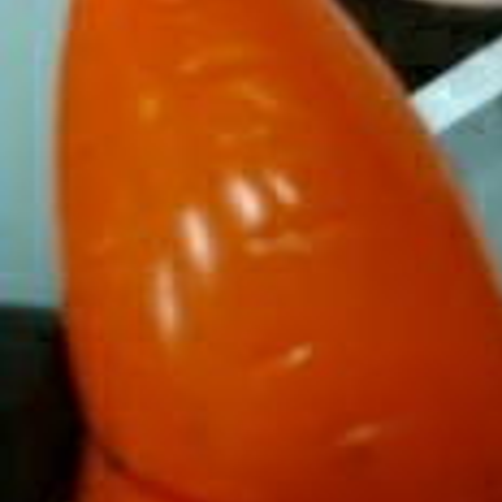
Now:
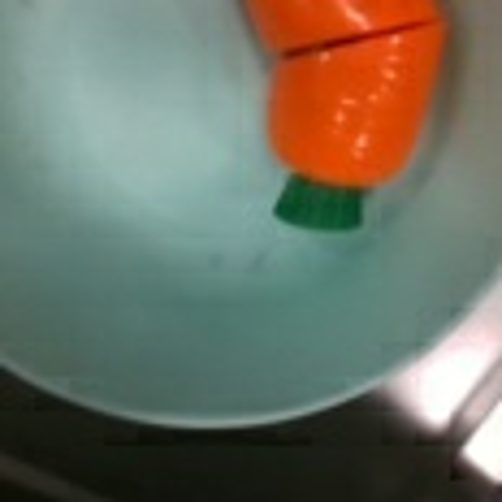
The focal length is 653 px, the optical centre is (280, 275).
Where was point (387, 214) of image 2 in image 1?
out of view
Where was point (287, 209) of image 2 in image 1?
out of view
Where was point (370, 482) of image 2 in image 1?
out of view
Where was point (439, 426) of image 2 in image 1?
out of view
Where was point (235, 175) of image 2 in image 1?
out of view
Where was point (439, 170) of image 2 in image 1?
out of view
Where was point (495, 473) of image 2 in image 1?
out of view
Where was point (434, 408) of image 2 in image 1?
out of view
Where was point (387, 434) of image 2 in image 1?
out of view
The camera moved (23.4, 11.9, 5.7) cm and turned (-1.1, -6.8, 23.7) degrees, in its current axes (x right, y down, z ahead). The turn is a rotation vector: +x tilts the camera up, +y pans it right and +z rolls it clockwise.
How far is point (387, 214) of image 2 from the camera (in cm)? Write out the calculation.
In image 1: out of view, so can't triangulate
Estimated depth ≈ 16.1 cm
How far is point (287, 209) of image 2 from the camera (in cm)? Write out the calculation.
In image 1: out of view, so can't triangulate
Estimated depth ≈ 15.1 cm
